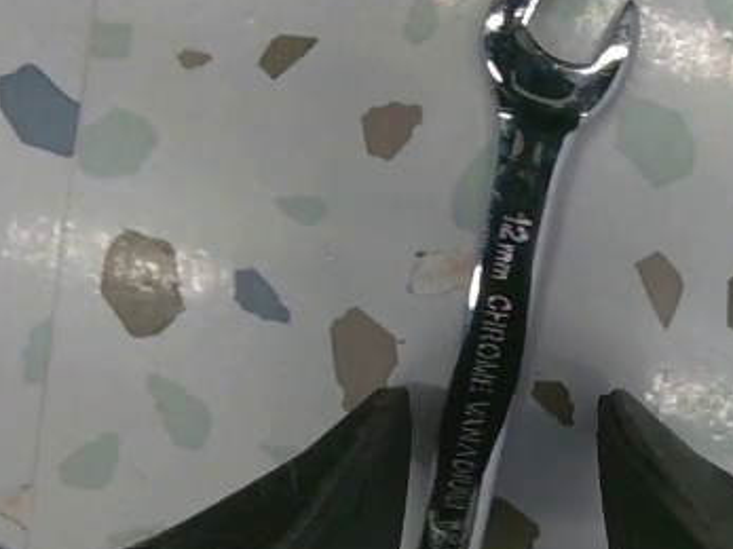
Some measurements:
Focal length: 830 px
**Question:** What's the as-the-crow-flies distance from the point at (7, 45) to the silver wrench at (499, 357)? No need to be exact.
**Answer:** 96 millimeters.

**Question:** Distance of the point at (53, 471) relative to the point at (334, 543)? No need to be exact.
**Answer:** 95 millimeters.

**Question:** Is the point at (288, 100) more than 70 millimeters from where the picture was taken? Reply YES or NO.
**Answer:** YES.

